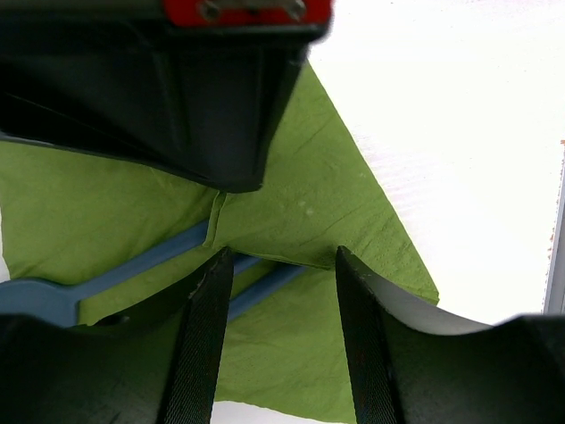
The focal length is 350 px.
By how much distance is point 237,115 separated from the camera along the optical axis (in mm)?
86

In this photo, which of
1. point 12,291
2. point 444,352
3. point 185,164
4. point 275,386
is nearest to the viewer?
point 444,352

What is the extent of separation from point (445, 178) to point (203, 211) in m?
0.105

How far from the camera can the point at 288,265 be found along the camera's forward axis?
0.156 metres

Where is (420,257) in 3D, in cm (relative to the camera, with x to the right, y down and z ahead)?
(6.4, 2.1, 15.9)

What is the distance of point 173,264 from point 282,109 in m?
0.103

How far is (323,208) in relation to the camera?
0.144 metres

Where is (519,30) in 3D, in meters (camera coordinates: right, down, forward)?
(0.089, -0.068, 0.128)

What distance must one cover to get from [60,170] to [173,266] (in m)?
0.061

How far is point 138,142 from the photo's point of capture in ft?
0.292

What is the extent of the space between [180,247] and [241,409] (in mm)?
105

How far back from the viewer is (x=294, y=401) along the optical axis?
18.5 cm

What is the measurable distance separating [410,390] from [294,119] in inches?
3.99

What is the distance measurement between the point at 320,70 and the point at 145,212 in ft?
0.304

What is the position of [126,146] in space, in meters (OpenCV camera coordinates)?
(-0.039, -0.016, 0.087)

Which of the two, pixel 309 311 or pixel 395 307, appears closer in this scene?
pixel 395 307

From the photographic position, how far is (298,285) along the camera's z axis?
0.525ft

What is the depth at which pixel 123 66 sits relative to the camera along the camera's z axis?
0.221 ft

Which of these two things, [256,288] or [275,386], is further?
[275,386]

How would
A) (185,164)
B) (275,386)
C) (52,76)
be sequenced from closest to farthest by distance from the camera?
(52,76) < (185,164) < (275,386)

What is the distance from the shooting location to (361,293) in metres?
0.097

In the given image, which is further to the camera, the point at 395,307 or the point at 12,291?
the point at 12,291

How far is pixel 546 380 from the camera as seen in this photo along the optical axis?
33 millimetres
